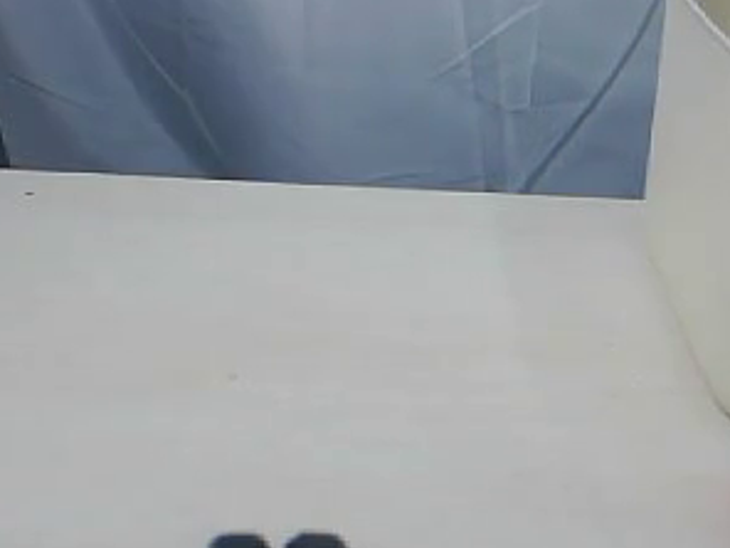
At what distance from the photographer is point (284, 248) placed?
2.042 ft

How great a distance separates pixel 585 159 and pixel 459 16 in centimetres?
13.4

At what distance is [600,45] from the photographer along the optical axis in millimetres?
821

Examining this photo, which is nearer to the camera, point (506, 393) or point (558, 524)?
point (558, 524)

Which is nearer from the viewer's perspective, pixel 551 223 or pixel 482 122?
pixel 551 223

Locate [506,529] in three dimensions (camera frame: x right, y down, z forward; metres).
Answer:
(0.050, 0.090, 0.432)

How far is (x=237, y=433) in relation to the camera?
0.47 metres

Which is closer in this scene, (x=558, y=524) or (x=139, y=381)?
(x=558, y=524)

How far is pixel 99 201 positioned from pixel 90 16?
11.60 inches

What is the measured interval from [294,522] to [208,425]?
6.8 cm

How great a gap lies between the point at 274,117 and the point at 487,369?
0.40m

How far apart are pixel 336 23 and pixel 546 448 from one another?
440 mm

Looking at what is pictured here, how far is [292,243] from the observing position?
2.063ft

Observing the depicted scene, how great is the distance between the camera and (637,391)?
1.704ft

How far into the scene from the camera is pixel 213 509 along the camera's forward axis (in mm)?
431

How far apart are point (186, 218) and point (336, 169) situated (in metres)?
0.26

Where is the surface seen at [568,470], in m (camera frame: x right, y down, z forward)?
(0.076, 0.074, 0.466)

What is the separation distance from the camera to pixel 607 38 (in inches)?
32.20

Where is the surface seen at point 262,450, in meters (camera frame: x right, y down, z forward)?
(-0.039, 0.068, 0.465)

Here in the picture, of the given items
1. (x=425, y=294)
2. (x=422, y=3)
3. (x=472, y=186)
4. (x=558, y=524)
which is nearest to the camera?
(x=558, y=524)

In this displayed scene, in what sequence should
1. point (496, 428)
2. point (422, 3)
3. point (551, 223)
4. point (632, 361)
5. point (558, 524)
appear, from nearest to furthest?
point (558, 524) < point (496, 428) < point (632, 361) < point (551, 223) < point (422, 3)

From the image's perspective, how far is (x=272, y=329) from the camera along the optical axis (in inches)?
21.56

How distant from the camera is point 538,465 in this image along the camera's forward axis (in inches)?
18.42
